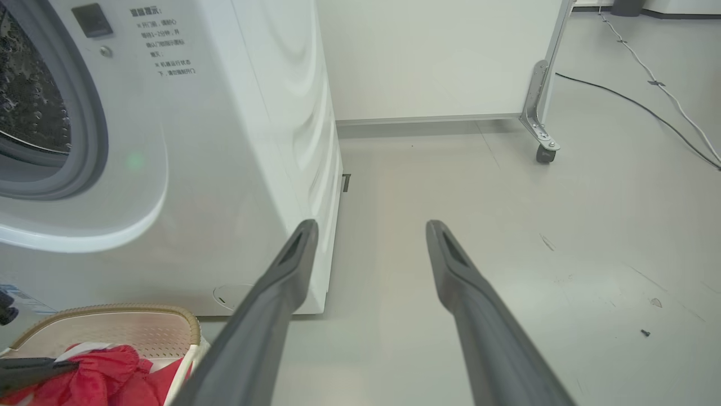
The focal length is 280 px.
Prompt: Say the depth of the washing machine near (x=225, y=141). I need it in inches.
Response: Looks like 9.2 inches.

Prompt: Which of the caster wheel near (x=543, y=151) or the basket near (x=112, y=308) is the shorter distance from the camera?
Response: The basket.

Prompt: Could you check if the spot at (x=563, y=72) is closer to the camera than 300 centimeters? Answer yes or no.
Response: yes

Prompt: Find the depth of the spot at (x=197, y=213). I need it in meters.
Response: It's about 0.293 meters away.

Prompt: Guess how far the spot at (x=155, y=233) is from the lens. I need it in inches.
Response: Somewhere near 12.4 inches.

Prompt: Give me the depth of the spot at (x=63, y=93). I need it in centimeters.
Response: About 21.8 centimeters.

